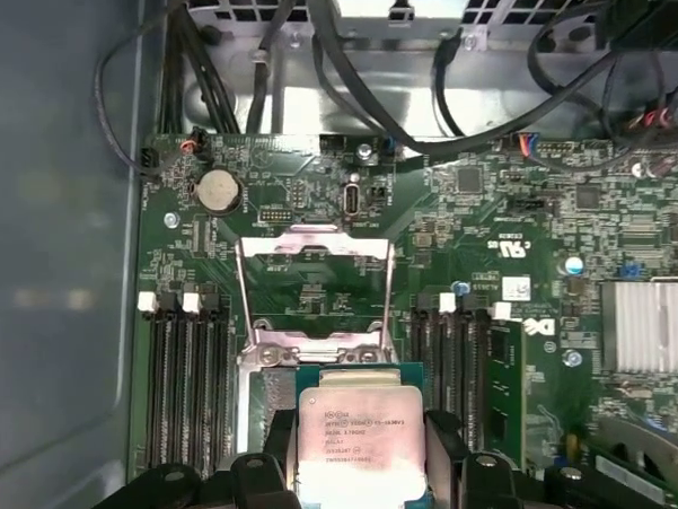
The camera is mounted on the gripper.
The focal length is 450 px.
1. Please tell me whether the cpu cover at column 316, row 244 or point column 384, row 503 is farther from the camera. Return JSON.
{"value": "cpu cover at column 316, row 244"}
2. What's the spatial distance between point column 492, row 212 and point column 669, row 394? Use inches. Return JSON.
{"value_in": 5}
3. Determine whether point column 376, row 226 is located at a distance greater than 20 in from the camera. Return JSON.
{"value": false}
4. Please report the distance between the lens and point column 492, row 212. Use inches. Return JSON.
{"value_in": 9}
